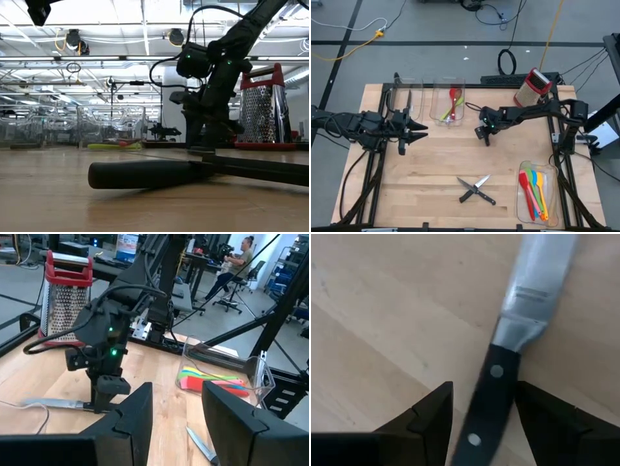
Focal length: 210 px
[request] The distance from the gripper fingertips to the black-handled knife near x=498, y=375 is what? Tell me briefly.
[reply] My estimate: 2.0 centimetres.
